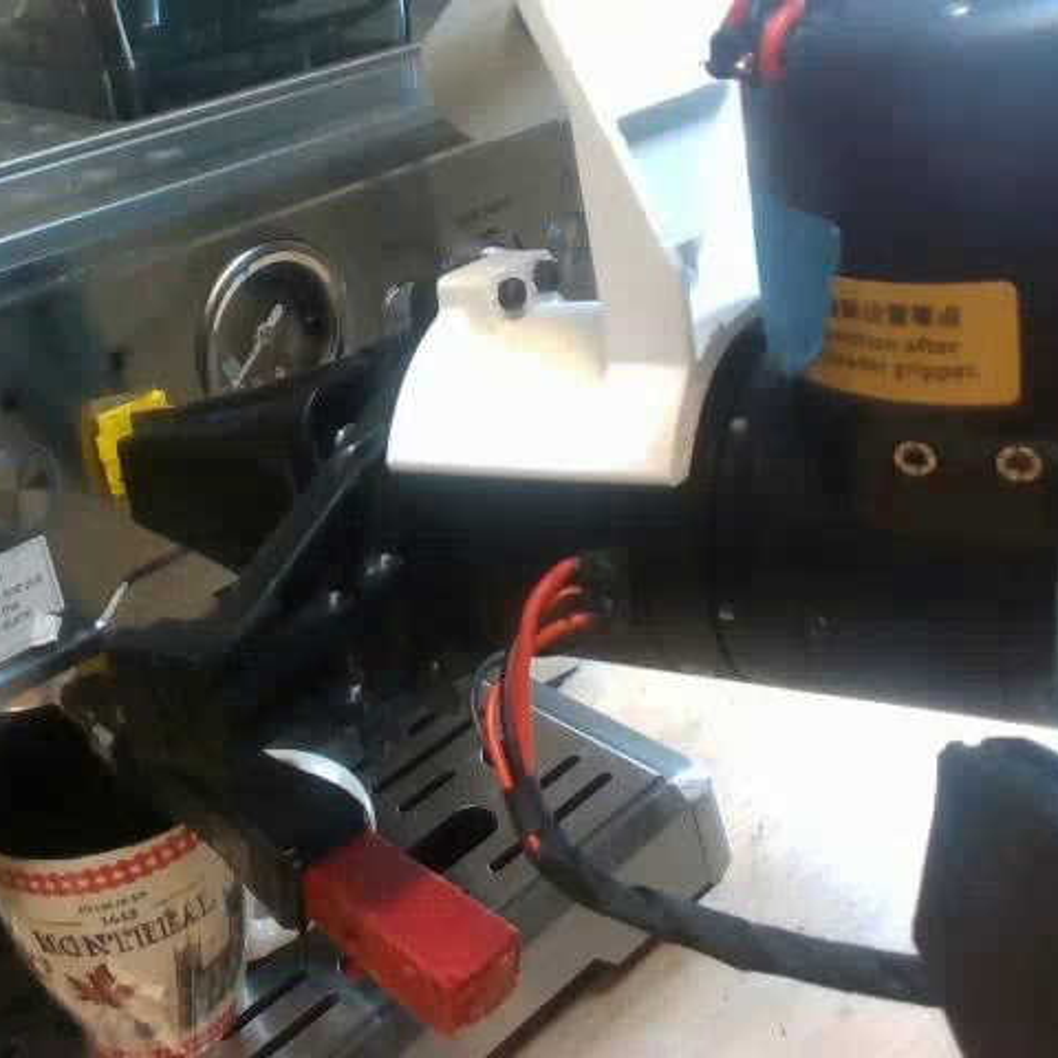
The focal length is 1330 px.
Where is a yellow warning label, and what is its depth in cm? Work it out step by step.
Location: (915, 342)
Edges: (825, 340), (1019, 343)
Size in the image = sqrt((1019 - 825)^2 + (343 - 340)^2) = 194 px
Physical size: about 2.3 cm
Depth = focal length * physical size / size in the image = 1330 * 2.3 / 194 = 15.8 cm
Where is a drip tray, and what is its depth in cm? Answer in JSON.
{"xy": [635, 803], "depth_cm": 48.7}
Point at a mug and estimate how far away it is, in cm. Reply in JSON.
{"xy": [122, 909], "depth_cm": 36.1}
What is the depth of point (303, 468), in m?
0.242
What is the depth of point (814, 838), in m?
0.537
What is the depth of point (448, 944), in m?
0.265
